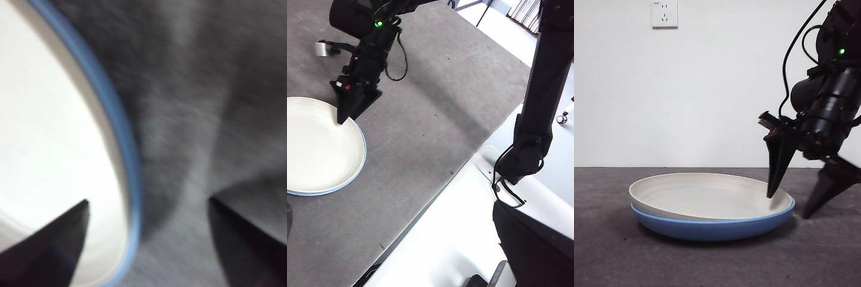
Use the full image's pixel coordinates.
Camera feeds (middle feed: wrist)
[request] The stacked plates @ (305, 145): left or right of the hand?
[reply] left
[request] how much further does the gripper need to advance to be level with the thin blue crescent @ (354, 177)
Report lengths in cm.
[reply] 32.2 cm
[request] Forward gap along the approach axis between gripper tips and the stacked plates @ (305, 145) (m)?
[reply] 0.360 m
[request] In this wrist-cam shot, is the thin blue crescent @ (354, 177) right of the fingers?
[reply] nope
